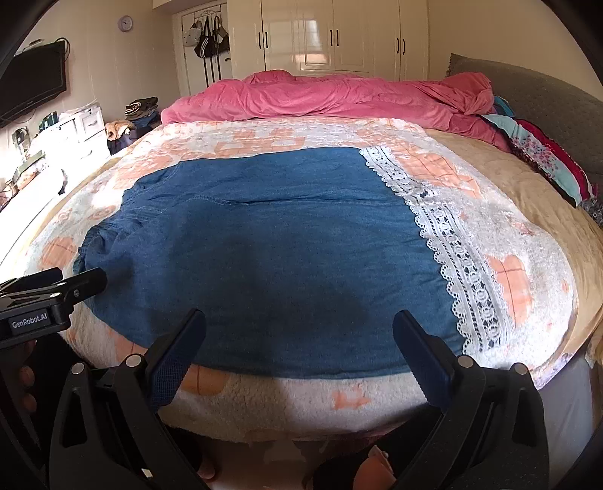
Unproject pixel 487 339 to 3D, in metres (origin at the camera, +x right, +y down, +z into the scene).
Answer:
(0.155, 0.076, 0.132)

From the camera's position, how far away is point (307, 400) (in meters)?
0.144

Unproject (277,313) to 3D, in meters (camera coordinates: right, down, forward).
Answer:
(-0.017, 0.051, 0.174)

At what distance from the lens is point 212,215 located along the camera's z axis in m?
0.261

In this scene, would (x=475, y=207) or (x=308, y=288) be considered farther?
(x=475, y=207)

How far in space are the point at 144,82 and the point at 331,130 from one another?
8.816 ft

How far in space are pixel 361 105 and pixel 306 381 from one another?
893 millimetres

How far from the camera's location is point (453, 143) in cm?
58.5

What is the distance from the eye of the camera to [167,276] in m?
0.200

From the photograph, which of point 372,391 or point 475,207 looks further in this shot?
point 475,207

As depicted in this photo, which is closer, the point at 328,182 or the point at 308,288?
the point at 308,288

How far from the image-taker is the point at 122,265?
0.198m

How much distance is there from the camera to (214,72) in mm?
2426

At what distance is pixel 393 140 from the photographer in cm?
51.4

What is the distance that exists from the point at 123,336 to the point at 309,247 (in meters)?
0.205

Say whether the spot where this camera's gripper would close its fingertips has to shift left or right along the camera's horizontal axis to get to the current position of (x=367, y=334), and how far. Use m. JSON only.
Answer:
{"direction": "right", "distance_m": 0.050}

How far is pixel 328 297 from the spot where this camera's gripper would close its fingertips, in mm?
57

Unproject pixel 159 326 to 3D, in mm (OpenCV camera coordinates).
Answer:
(-120, 68, 164)

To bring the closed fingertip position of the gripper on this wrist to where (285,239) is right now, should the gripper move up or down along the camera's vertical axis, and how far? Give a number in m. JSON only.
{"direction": "up", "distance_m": 0.045}

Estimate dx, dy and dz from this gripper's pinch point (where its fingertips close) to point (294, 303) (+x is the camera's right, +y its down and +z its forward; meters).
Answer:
(-0.005, 0.008, 0.050)

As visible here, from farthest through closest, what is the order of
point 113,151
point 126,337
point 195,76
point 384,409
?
point 195,76 → point 113,151 → point 126,337 → point 384,409

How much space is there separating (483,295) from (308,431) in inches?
7.54

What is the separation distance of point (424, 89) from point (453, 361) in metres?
1.216

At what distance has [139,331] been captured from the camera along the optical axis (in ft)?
0.528

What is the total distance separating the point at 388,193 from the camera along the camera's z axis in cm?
31.0

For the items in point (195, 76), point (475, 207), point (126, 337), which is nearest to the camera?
point (126, 337)

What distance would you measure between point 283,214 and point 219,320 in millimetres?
139
